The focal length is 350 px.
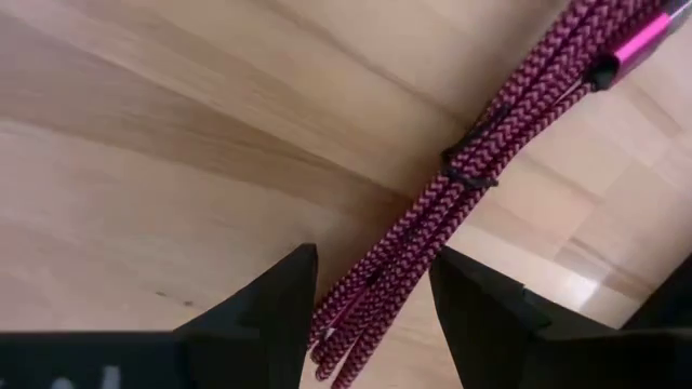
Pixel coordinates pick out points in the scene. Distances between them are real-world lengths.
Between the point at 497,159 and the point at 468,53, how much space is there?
1.17 inches

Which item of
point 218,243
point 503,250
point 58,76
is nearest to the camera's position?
point 58,76

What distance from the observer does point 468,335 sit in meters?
0.081

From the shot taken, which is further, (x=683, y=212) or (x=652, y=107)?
(x=683, y=212)

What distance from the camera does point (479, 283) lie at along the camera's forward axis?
0.254 feet

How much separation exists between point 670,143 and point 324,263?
0.126 meters

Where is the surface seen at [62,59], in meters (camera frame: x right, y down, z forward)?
(-0.060, -0.030, 0.075)

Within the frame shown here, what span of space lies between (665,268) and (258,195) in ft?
0.550

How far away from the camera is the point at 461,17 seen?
0.295 feet

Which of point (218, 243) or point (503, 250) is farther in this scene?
point (503, 250)

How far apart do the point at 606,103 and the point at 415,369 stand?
0.114 metres

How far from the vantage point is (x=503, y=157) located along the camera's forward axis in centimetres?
9.6

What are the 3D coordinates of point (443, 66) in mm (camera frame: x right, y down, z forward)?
(27, -35, 94)

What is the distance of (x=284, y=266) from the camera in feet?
0.279

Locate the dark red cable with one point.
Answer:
(475, 162)

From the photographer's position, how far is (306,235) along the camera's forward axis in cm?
10.4

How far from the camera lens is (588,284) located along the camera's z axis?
13.9 centimetres

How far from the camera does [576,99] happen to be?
95 mm
